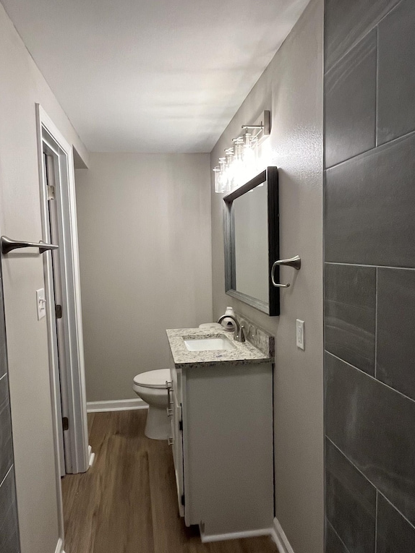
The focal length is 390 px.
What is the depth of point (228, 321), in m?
2.568
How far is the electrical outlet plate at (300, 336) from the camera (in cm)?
156.2
